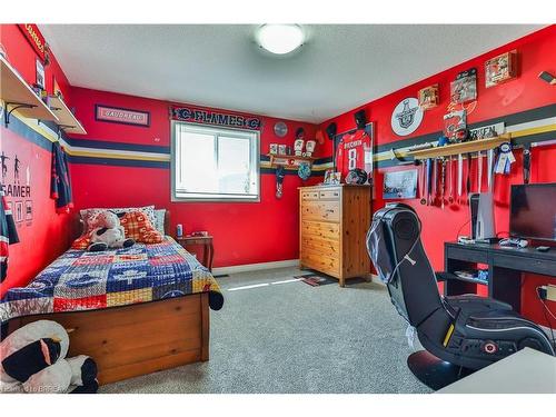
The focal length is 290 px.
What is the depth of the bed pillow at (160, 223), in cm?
369.5
